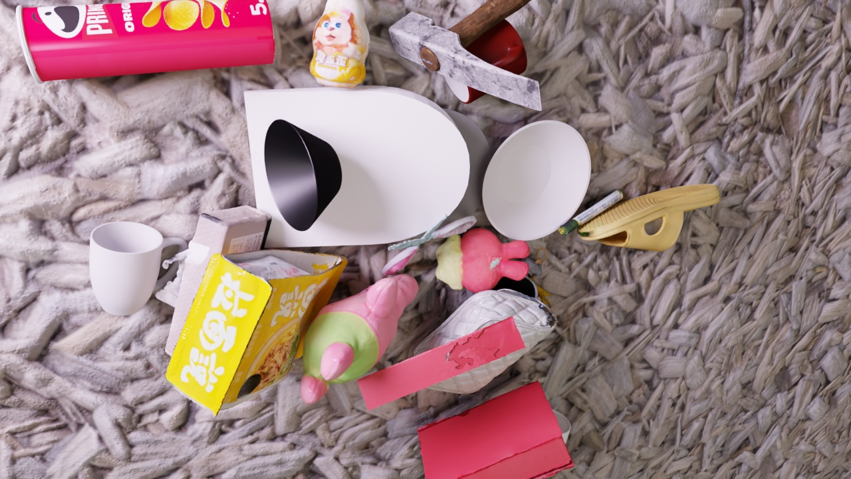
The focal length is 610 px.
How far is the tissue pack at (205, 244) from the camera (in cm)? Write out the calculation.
Edge pixels: (271, 220), (166, 343)
Physical size across the view ~ 19.0 cm
Apparent size = sqrt((271 - 166)**2 + (343 - 220)**2) = 162 px
Distance = focal length * physical size / apparent size = 610 * 19.0 / 162 = 71.5 cm
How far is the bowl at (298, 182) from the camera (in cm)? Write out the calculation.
Edge pixels: (299, 128), (299, 231)
Physical size across the view ~ 11.5 cm
Apparent size = 231 - 128 = 103 px
Distance = focal length * physical size / apparent size = 610 * 11.5 / 103 = 68.1 cm
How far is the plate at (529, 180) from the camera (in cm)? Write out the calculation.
Edge pixels: (536, 121), (536, 240)
Physical size across the view ~ 16.7 cm
Apparent size = 240 - 121 = 119 px
Distance = focal length * physical size / apparent size = 610 * 16.7 / 119 = 85.6 cm
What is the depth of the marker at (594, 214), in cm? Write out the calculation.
Edge pixels: (560, 233), (622, 192)
Physical size across the view ~ 11.2 cm
Apparent size = sqrt((622 - 560)**2 + (233 - 192)**2) = 74 px
Distance = focal length * physical size / apparent size = 610 * 11.2 / 74 = 92.3 cm
